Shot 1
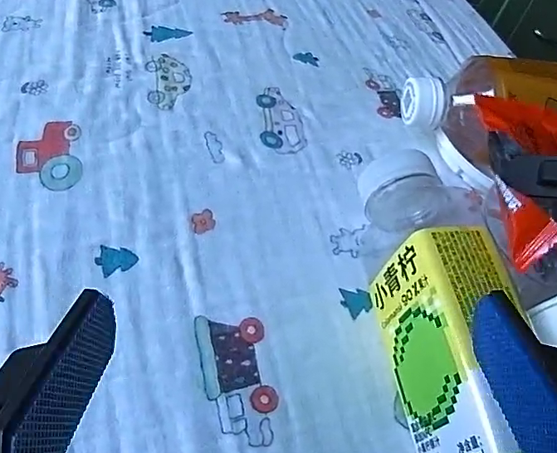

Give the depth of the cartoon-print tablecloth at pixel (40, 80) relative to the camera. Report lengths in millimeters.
about 262 millimetres
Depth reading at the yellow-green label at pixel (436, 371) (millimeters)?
about 182 millimetres
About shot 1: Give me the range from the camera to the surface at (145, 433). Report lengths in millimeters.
about 176 millimetres
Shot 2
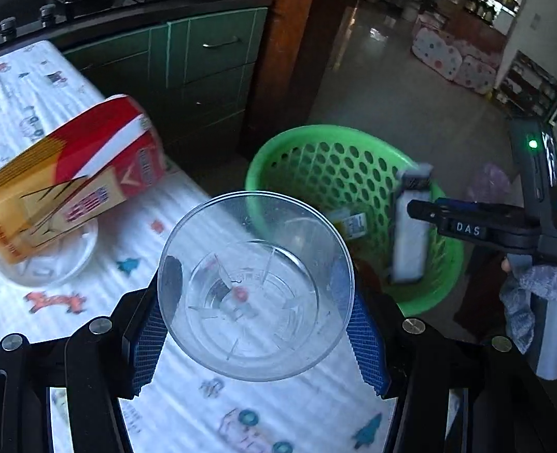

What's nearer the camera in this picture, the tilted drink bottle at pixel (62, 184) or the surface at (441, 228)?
the tilted drink bottle at pixel (62, 184)
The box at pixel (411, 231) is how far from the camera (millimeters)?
about 327 millimetres
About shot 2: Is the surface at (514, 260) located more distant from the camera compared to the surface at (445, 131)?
no
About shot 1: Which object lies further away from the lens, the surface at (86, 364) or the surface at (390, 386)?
the surface at (390, 386)
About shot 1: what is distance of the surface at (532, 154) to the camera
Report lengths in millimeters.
about 203 millimetres
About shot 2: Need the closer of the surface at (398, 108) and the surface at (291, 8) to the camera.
the surface at (291, 8)
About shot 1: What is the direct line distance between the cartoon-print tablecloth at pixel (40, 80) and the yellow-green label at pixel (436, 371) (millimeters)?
about 251 millimetres
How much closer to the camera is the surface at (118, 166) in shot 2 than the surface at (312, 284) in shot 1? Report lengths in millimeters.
47 millimetres
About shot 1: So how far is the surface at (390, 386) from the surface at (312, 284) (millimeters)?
about 59 millimetres
